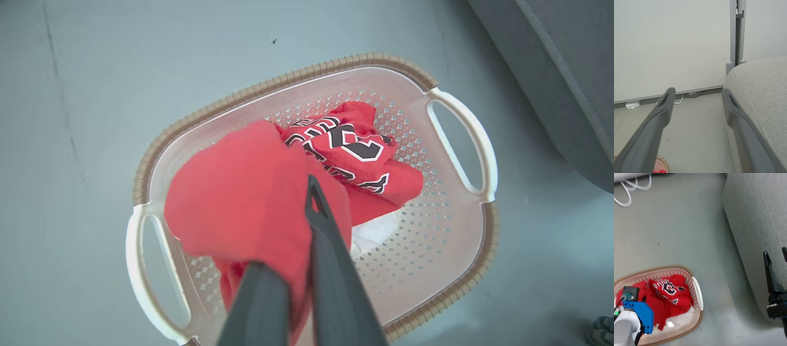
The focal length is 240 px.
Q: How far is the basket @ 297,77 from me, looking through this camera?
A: About 21.2 cm.
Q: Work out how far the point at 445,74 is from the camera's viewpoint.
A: About 37.7 cm.
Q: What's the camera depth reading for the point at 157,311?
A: About 15.7 cm.
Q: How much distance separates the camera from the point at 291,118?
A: About 27.4 cm.
